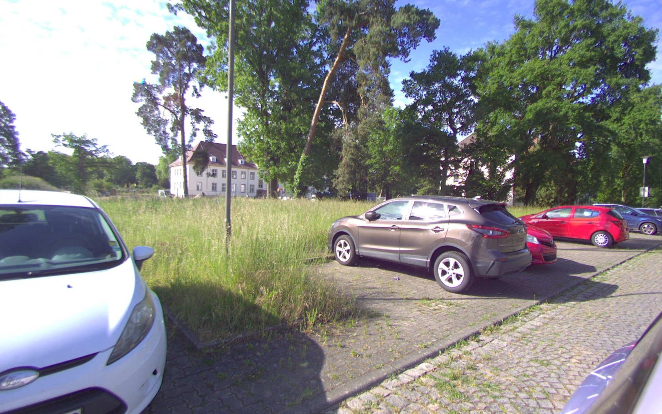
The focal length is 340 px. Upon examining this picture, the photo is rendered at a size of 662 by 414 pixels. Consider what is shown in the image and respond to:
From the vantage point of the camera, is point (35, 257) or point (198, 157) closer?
point (35, 257)

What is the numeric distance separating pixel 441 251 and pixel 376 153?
2010 inches

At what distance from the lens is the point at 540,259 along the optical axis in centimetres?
746

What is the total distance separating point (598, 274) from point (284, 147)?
2686 cm

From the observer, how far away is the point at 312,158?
111 feet

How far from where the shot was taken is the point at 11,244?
3.81 m

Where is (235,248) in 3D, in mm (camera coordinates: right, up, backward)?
(-1328, -639, -4997)

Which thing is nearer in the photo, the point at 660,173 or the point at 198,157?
the point at 198,157

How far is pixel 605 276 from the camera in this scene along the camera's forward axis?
7.22m

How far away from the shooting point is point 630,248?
11.9 metres

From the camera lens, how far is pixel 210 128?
44311mm

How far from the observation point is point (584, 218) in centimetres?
1294

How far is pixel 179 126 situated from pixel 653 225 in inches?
1759

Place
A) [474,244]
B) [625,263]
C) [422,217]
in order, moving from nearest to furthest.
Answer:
[474,244]
[422,217]
[625,263]

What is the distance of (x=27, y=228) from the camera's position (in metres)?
3.94

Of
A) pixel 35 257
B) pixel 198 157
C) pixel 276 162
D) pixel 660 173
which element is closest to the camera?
pixel 35 257

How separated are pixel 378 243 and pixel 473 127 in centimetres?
4761

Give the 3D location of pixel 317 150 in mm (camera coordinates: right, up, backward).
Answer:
(-880, 4770, -32268)

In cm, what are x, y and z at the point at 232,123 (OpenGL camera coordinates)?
(-140, 114, -511)

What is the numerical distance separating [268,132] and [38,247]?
102 feet

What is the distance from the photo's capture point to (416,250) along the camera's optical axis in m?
6.27

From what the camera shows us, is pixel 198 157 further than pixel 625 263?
Yes

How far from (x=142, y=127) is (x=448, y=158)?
3653 cm
